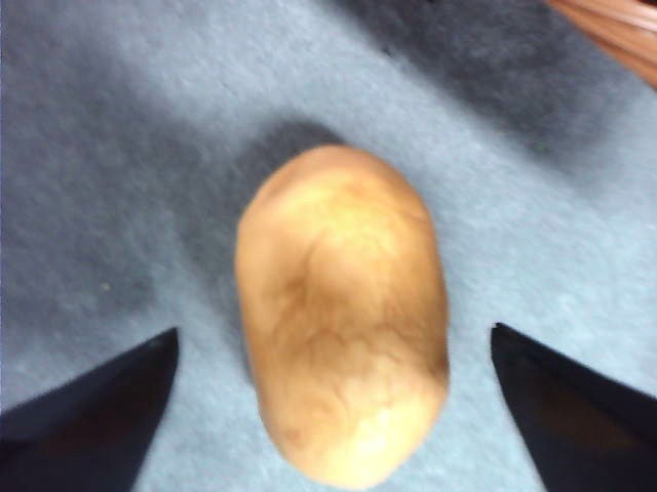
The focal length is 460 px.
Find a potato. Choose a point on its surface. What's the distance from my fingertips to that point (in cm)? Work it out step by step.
Where the fingertips would meet: at (336, 340), depth ≈ 13.3 cm
Potato: at (345, 319), depth ≈ 10.6 cm
Ahead = object depth - fingertip depth = 10.6 - 13.3 = -2.7 cm
Right of the fingertips ≈ 0.2 cm
Down from the fingertips ≈ -1.0 cm
Straight-line distance = √(ahead² + right² + down²) = √((-2.7)² + 0.2² + (-1.0)²) = 2.9 cm
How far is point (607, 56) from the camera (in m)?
0.17
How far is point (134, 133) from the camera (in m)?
0.15
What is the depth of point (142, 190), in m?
0.15
